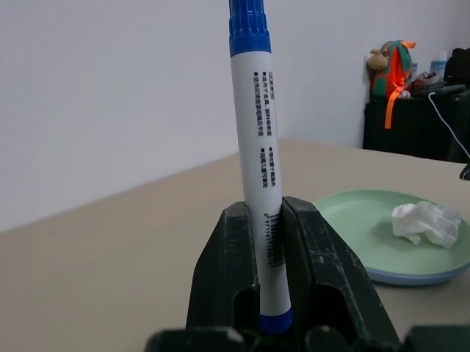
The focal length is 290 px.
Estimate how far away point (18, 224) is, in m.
0.490
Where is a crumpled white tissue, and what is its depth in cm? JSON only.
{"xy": [425, 222], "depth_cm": 32.8}
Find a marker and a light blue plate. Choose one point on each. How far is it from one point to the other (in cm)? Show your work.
Marker: at (257, 160), depth ≈ 9.0 cm
Light blue plate: at (412, 276), depth ≈ 28.2 cm
Gap across the image ≈ 19.7 cm
Depth gap = 28.2 - 9.0 = 19.2 cm
Straight-line distance = sqrt(gap across the image^2 + depth gap^2) = sqrt(19.7^2 + 19.2^2) = 27.5 cm
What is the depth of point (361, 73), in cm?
106.6
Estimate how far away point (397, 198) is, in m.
0.436
